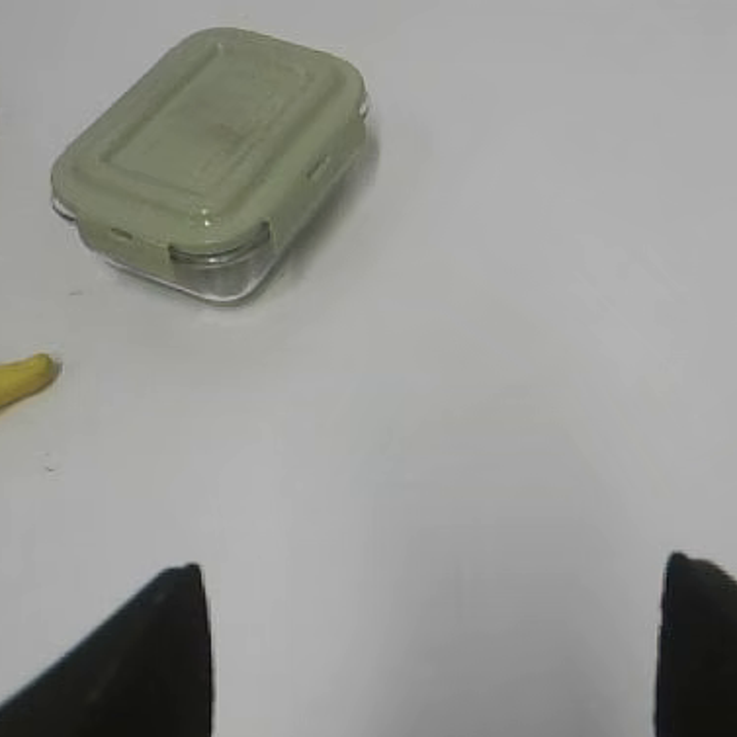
(1) L/R offset to the lunch box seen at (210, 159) from the tips?
Solution: Left by 9.2 cm.
(2) how far do I still have to push forward to be even with the lunch box
Solution: 33.4 cm.
